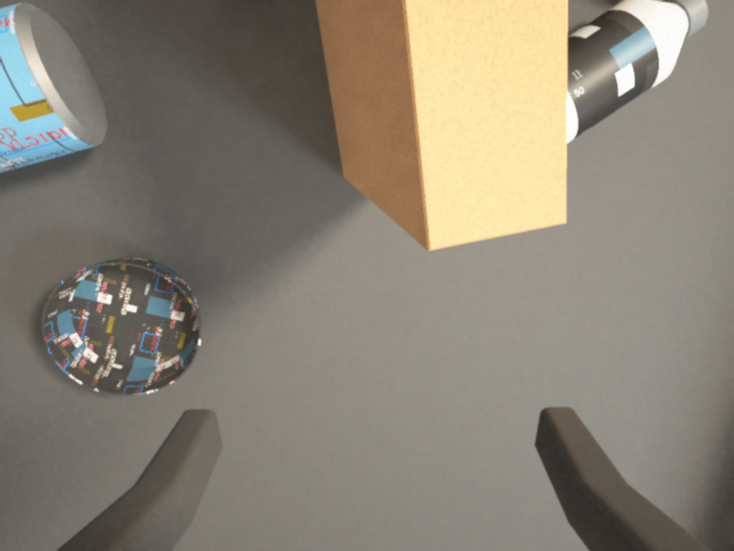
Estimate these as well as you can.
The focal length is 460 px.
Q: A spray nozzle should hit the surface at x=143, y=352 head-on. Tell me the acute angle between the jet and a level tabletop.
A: About 90 degrees
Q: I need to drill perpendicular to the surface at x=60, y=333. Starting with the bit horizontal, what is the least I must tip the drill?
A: About 12 degrees
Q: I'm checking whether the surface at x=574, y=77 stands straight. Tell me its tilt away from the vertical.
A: About 65 degrees
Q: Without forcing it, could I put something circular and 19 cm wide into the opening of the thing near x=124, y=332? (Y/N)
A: N
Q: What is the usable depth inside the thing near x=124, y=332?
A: About 3 cm
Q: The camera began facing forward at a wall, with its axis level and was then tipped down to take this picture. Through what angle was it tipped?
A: About 68 degrees
